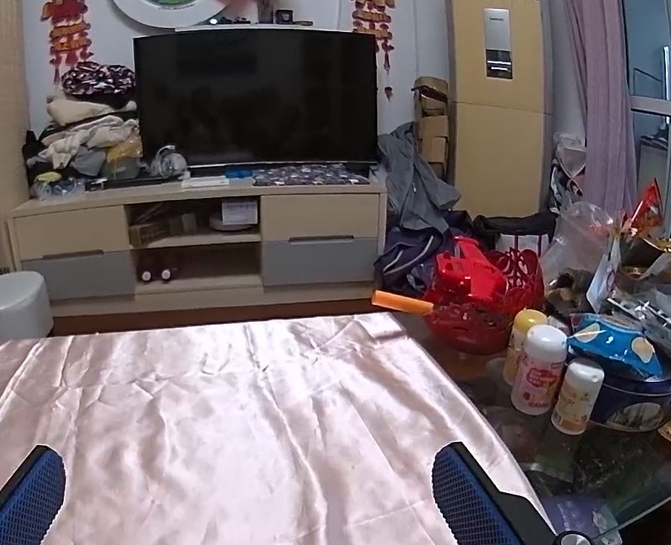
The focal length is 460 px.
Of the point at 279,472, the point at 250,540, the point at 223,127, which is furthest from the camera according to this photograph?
the point at 223,127

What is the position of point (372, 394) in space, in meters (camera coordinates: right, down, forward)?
(0.049, 0.151, 0.562)

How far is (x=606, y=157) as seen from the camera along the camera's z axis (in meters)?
1.620

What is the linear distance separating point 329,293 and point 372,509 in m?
1.485

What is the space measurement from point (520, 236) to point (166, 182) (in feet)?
4.857

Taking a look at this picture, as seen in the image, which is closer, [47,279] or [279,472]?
[279,472]

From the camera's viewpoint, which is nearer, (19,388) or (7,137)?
(19,388)

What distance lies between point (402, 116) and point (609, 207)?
112.1cm

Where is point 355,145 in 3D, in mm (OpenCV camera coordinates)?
(108, -596, 2103)

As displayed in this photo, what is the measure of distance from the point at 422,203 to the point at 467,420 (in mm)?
1483

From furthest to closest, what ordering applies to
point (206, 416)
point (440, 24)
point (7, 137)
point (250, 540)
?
point (440, 24) → point (7, 137) → point (206, 416) → point (250, 540)

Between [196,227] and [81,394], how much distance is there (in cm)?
136.1

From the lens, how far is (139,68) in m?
1.727

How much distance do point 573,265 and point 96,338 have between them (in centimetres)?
81.2

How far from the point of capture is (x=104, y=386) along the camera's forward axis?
537 mm

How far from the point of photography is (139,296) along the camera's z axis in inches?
66.55

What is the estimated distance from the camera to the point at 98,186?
172.1cm

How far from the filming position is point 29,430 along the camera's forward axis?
1.408 ft

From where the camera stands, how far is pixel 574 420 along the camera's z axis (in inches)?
19.39

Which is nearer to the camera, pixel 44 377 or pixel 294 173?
pixel 44 377

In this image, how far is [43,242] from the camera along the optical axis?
150.5 cm

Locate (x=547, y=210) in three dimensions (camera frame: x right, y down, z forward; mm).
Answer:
(976, -299, 1920)

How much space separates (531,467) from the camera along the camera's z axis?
0.449 metres
